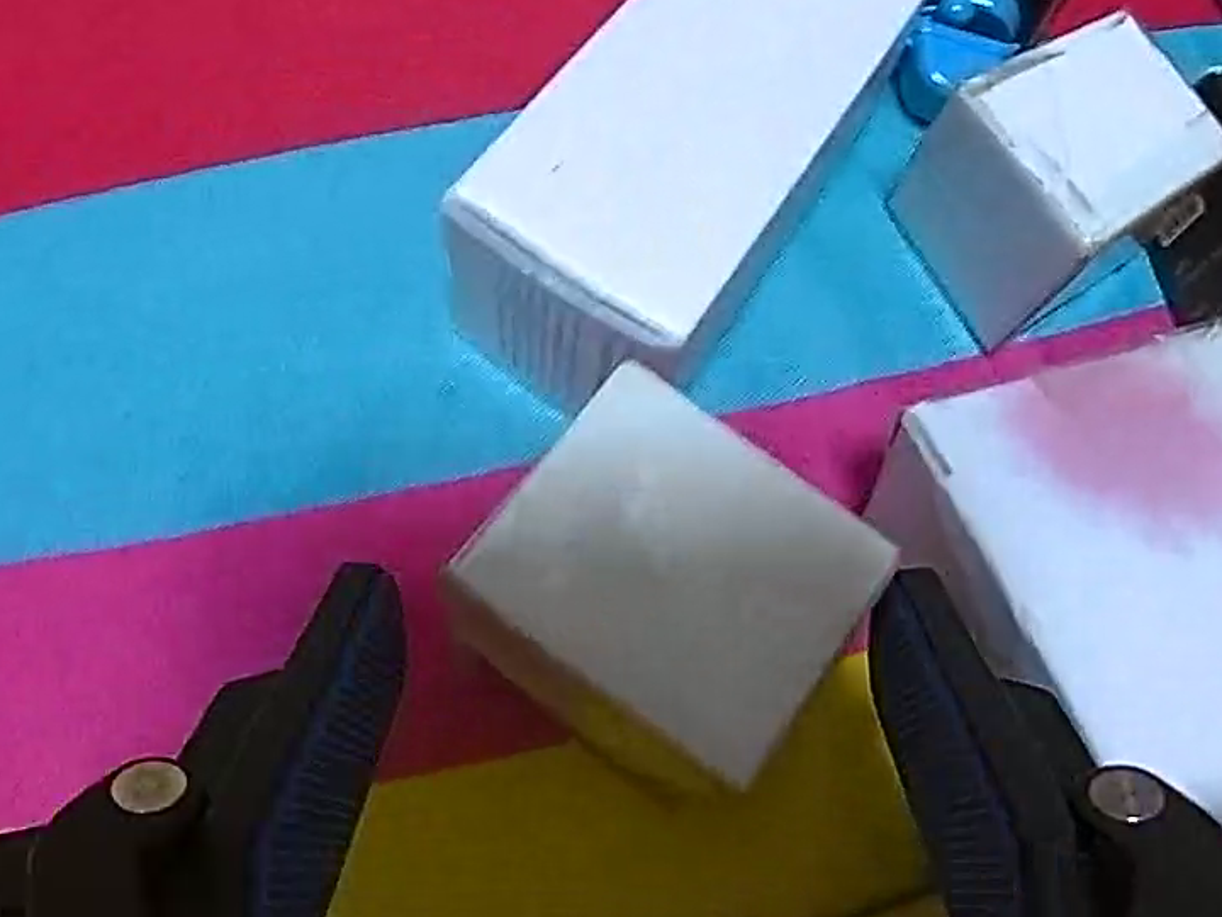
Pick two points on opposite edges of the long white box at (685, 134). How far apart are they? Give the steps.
Actual span ≈ 3.7 cm
Opposite edges: (584, 42), (780, 220)
Apparent span = √((780 - 584)² + (220 - 42)²) = 265 px
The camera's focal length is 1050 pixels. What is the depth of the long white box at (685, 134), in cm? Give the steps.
Depth = focal length · actual span / apparent span = 1050 · 3.7 / 265 = 14.7 cm
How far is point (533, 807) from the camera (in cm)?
13.8
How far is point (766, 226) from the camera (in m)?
0.138
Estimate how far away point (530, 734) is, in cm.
14.2
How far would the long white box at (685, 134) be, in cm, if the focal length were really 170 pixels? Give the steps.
Depth = focal length · actual span / apparent span = 170 · 3.7 / 265 = 2.4 cm
